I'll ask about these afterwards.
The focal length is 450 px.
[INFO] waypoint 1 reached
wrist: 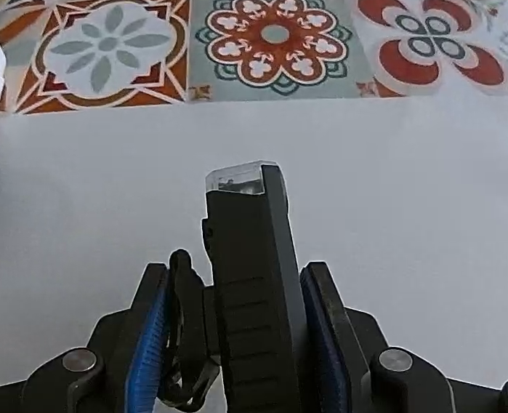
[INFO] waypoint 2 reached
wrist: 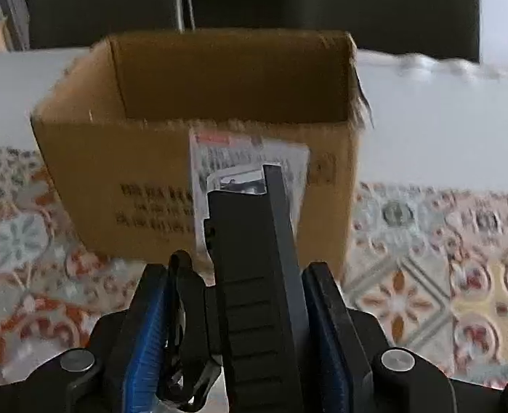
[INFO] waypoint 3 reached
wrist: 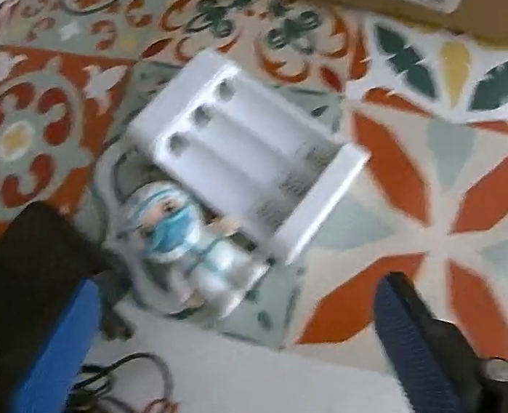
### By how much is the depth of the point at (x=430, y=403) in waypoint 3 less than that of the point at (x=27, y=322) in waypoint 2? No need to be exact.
27 cm.

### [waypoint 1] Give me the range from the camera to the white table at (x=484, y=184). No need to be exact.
Approximately 18 cm.

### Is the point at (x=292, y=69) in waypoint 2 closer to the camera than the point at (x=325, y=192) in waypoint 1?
No.

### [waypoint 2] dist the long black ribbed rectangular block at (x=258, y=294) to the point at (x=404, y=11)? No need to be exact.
Approximately 79 cm.

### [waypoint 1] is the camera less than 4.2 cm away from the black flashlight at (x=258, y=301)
No.

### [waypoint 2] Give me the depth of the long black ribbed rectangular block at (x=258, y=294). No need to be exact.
Approximately 10 cm.

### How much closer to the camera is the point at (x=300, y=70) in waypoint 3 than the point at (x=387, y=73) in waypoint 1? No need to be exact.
3 cm.

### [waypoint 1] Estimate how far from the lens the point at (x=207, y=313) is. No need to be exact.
Approximately 11 cm.

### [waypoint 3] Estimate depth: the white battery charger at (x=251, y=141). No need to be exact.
Approximately 16 cm.

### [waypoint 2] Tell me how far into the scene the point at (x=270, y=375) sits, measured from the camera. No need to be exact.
Approximately 9 cm.

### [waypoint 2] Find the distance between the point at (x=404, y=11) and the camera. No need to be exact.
Approximately 74 cm.

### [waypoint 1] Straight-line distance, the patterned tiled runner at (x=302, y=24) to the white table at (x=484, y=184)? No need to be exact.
Approximately 13 cm.

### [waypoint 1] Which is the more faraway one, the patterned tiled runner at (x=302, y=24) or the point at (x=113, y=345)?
The patterned tiled runner at (x=302, y=24).

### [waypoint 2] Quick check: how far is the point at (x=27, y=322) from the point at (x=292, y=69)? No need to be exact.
Approximately 32 cm.

